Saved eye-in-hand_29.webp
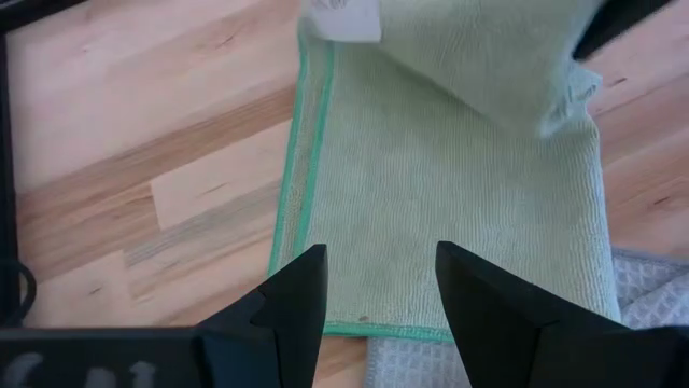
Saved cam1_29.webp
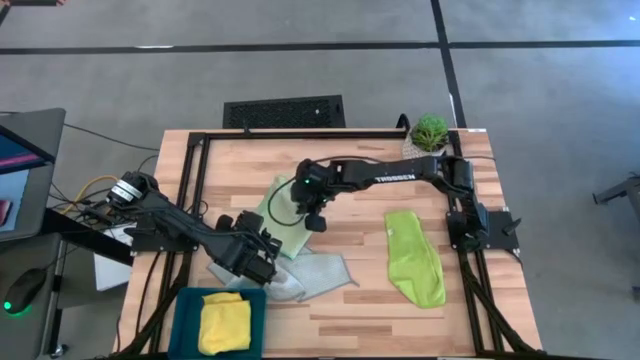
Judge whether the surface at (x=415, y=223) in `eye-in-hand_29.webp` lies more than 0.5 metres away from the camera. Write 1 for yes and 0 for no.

0

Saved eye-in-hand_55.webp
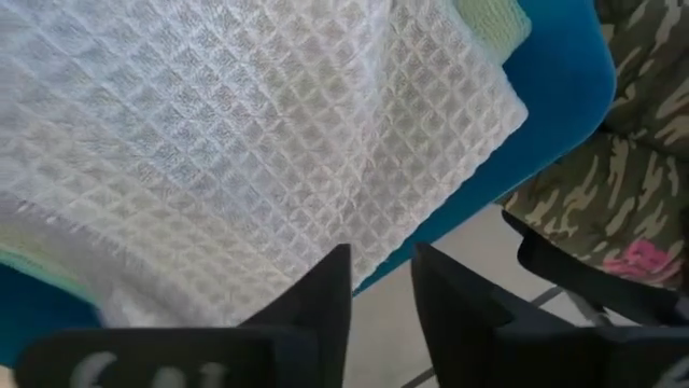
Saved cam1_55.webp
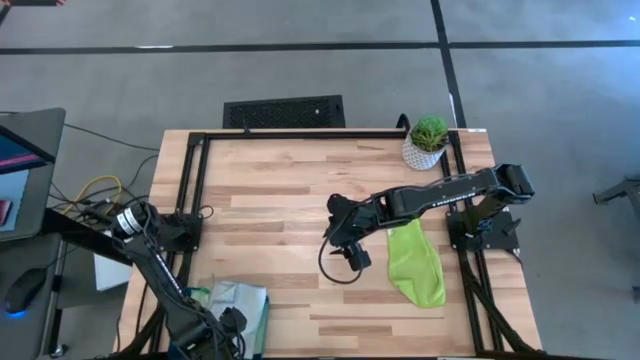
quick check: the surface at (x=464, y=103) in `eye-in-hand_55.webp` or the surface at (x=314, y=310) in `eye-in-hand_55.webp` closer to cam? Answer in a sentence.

In the depth comparison of the surface at (x=464, y=103) in `eye-in-hand_55.webp` and the surface at (x=314, y=310) in `eye-in-hand_55.webp`, the closer one is the surface at (x=314, y=310) in `eye-in-hand_55.webp`.

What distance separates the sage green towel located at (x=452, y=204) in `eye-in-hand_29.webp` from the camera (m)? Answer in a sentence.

The sage green towel located at (x=452, y=204) in `eye-in-hand_29.webp` sits 0.228 metres from the camera.

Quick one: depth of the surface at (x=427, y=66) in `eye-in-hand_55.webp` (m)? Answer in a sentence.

The surface at (x=427, y=66) in `eye-in-hand_55.webp` is at a depth of 0.123 metres.

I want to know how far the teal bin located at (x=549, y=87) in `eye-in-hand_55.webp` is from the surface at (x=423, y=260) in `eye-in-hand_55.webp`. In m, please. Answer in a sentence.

From the teal bin located at (x=549, y=87) in `eye-in-hand_55.webp` to the surface at (x=423, y=260) in `eye-in-hand_55.webp` it is 0.091 metres.

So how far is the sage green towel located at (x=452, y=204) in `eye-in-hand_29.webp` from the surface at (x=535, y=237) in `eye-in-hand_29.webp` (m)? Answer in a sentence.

As the crow flies, the sage green towel located at (x=452, y=204) in `eye-in-hand_29.webp` to the surface at (x=535, y=237) in `eye-in-hand_29.webp` is 0.053 metres.

